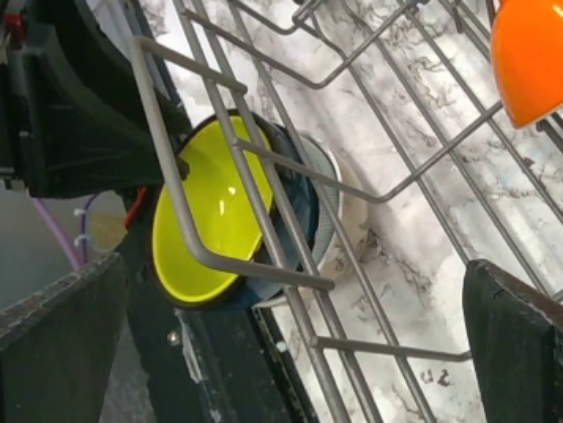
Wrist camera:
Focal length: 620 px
nearer of point (x=48, y=262) and point (x=530, y=199): point (x=530, y=199)
dist point (x=48, y=262) to point (x=412, y=0): 20 in
point (x=462, y=155) z-depth: 15 in
point (x=532, y=111) or point (x=398, y=314) nearer camera: point (x=532, y=111)
sensor-to-point (x=374, y=18) distance: 19 in
point (x=412, y=0) depth (from camera): 16 in
